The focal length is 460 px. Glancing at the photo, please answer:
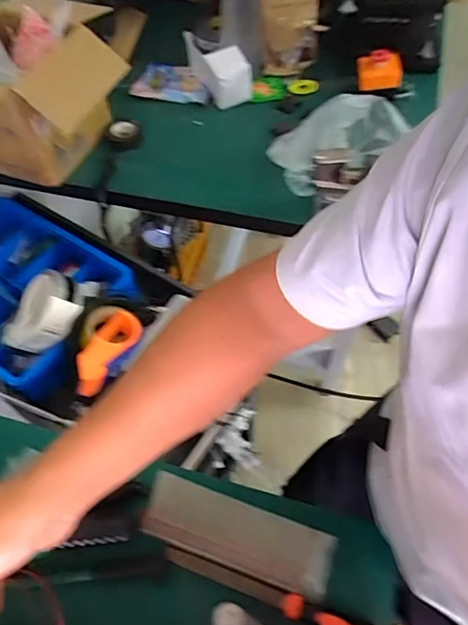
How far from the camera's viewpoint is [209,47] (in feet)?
3.998

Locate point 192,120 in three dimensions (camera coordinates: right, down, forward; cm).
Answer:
(-9.2, -42.0, 101.4)

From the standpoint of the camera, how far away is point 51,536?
338mm

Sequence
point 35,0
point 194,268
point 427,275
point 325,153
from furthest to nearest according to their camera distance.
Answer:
1. point 194,268
2. point 35,0
3. point 325,153
4. point 427,275

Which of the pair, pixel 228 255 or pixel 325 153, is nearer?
pixel 325 153

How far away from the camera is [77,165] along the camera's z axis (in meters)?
0.944

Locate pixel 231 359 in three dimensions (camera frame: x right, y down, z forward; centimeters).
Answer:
(-0.2, 3.7, 36.9)

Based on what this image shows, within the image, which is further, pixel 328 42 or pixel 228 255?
pixel 228 255

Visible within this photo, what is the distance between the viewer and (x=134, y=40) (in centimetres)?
115.4

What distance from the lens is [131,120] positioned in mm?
1011

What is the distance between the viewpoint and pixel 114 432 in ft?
1.123

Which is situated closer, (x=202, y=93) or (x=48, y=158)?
(x=48, y=158)

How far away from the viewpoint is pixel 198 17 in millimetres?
1134

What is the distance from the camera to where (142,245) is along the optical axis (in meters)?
1.595

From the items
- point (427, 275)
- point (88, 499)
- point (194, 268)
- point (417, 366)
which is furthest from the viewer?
point (194, 268)

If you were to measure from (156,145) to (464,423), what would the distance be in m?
0.864

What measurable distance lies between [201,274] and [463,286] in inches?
59.62

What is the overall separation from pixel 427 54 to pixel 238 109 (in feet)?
1.526

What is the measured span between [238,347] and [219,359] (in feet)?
0.058

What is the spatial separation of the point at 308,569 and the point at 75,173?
79.1 centimetres

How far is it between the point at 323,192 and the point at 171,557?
629 mm

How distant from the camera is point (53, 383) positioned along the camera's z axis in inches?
31.92

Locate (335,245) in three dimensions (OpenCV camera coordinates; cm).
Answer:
(7.0, -4.6, 31.8)
